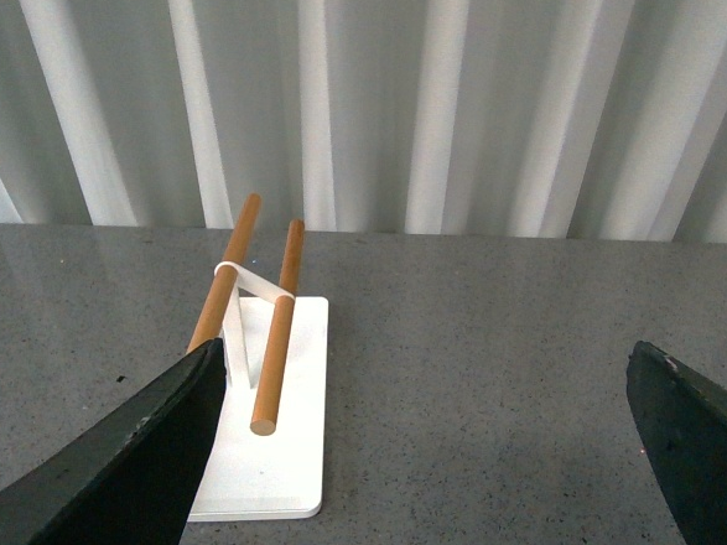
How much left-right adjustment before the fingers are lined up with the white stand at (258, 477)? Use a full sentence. The arm's lateral step to align the jaws with the white stand is 9.9 centimeters to the left.
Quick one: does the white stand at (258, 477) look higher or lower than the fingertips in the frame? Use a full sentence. The white stand at (258, 477) is lower in the frame.
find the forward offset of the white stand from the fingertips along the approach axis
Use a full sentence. Projected onto the approach axis, the distance from the fingertips to the white stand comes to 16.2 centimeters.
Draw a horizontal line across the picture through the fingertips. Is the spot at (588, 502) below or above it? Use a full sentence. The spot at (588, 502) appears below the fingertips in the picture.
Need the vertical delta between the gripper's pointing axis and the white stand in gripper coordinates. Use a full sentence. Looking through the wrist camera, the vertical separation between the gripper's forward line and the white stand is 26.2 centimeters down.
